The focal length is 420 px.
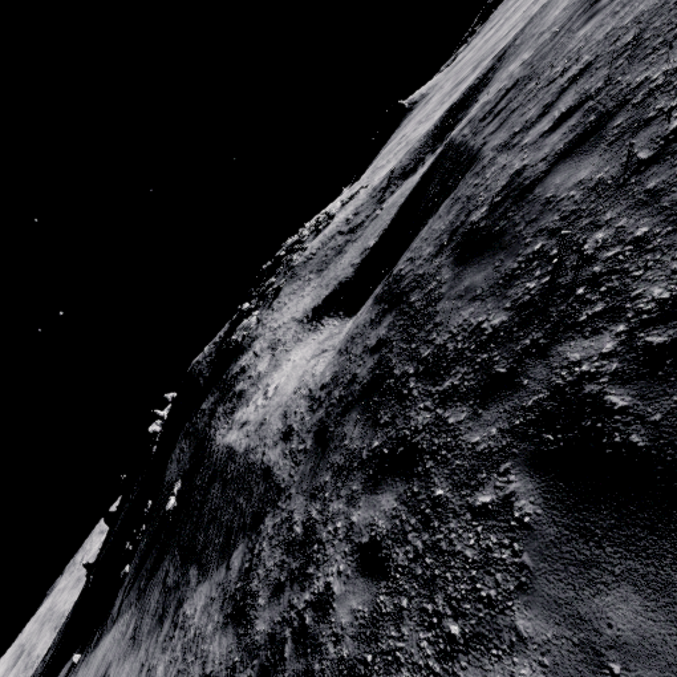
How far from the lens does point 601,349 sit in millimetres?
2911

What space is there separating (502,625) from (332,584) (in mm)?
2378

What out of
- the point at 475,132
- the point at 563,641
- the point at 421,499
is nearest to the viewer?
the point at 563,641

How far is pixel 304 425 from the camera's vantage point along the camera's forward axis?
930cm

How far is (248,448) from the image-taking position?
40.0 ft

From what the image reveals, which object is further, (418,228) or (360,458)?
(418,228)

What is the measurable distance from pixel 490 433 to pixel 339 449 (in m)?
3.38

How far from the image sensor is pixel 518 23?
32.5m

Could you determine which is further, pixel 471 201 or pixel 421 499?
pixel 471 201

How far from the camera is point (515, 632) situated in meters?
2.31

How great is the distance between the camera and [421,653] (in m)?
2.79

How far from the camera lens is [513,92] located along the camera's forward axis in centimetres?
949

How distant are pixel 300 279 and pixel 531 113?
23.5 m

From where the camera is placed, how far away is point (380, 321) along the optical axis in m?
8.36

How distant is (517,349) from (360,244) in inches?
742

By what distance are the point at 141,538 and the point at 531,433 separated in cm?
2832

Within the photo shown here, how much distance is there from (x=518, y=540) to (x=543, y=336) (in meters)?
1.65

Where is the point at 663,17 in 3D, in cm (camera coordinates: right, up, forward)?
(353, 349, 500)

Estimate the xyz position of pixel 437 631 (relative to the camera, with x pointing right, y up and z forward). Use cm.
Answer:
(66, -196, 279)

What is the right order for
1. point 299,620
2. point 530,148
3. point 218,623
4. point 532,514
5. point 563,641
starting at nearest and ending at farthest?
point 563,641
point 532,514
point 299,620
point 530,148
point 218,623

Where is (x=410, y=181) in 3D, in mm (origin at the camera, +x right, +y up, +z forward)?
(3281, 7213, 20151)

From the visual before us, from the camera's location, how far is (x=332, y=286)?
2133cm

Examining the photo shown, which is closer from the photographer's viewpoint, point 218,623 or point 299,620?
point 299,620
